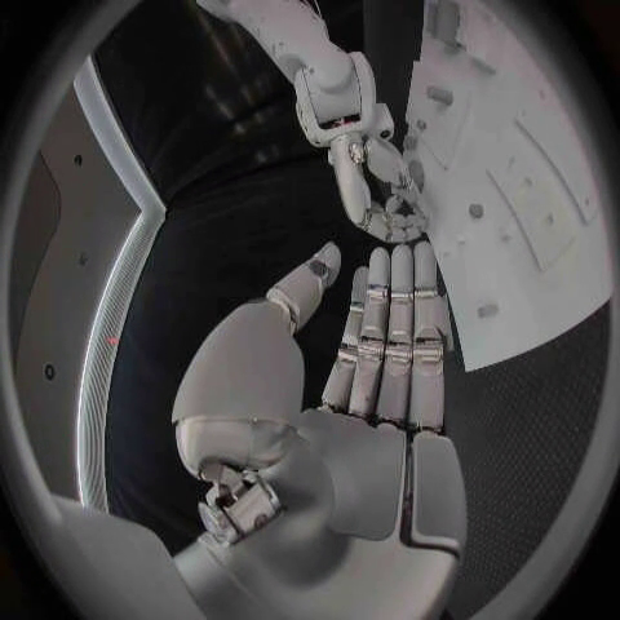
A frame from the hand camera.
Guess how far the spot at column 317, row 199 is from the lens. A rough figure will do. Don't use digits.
One thousand twenty-two millimetres.
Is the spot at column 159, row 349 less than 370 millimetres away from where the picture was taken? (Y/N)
N.
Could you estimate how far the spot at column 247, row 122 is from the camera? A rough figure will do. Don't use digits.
Eight hundred eighty-four millimetres.
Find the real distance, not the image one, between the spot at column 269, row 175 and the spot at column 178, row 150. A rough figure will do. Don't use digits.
Seven hundred sixty-nine millimetres.
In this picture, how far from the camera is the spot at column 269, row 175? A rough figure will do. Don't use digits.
One thousand one hundred ninety-eight millimetres.
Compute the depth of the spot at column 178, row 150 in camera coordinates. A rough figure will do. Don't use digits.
Eight hundred ninety-five millimetres.
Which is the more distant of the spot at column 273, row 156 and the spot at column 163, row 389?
The spot at column 273, row 156.
